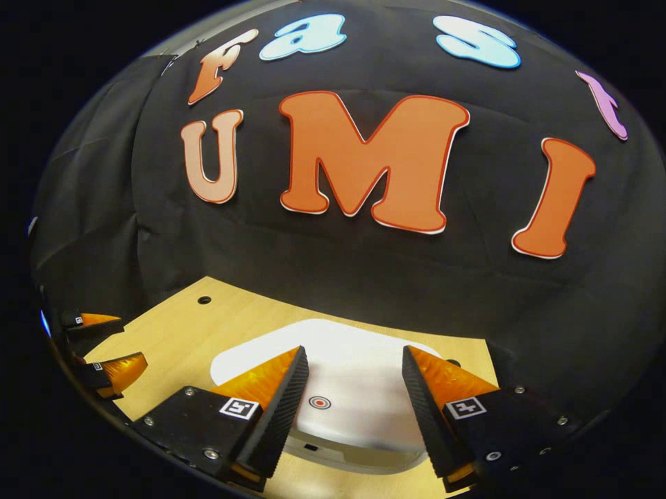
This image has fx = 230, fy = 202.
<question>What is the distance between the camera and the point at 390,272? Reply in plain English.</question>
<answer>The depth is 48.4 centimetres.</answer>
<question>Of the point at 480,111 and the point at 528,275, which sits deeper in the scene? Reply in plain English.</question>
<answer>The point at 528,275 is further away.</answer>
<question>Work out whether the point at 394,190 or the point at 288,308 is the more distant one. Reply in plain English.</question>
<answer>The point at 288,308 is further away.</answer>
